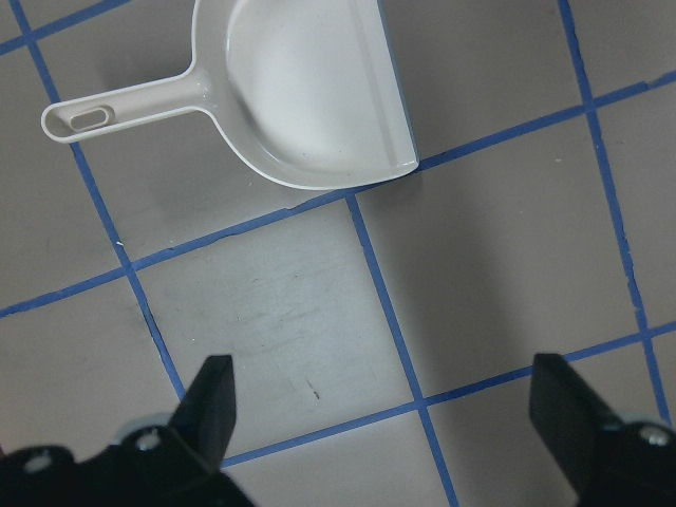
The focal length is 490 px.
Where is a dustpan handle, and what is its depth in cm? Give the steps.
Pixel: (111, 111)
Edges: (43, 128), (207, 87)
Size in the image = sqrt((207 - 43)**2 + (128 - 87)**2) = 169 px
Physical size ~ 15.9 cm
Depth = focal length * physical size / size in the image = 490 * 15.9 / 169 = 46.1 cm
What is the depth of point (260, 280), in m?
0.502
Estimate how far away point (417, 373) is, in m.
0.503
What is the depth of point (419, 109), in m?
0.482
